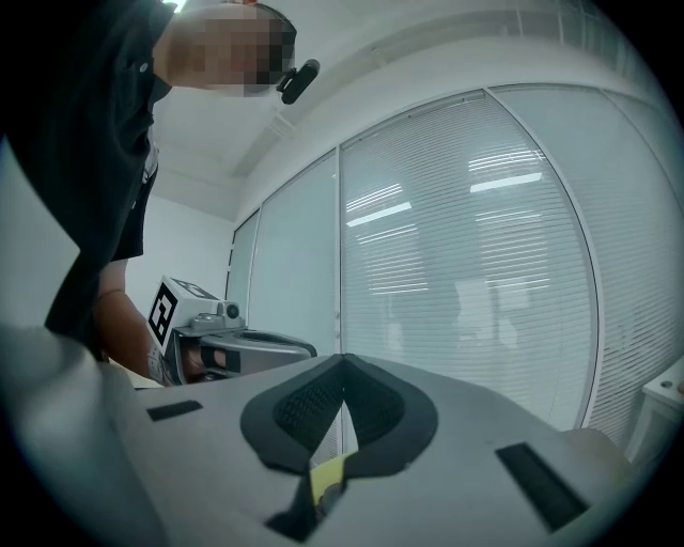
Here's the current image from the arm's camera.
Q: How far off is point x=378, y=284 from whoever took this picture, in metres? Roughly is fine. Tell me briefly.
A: About 0.71 meters from the camera.
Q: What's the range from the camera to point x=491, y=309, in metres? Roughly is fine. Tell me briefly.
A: 0.44 meters or so.
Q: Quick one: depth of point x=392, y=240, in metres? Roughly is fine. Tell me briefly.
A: It's 0.70 meters away.
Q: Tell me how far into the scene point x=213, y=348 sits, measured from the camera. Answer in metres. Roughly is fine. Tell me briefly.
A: I'd say 0.12 meters.
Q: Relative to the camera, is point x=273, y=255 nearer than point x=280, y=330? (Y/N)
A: N
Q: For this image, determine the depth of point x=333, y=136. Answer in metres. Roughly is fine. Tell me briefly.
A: Approximately 1.10 meters.
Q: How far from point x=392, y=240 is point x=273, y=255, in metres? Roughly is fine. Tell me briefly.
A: Close to 0.99 meters.
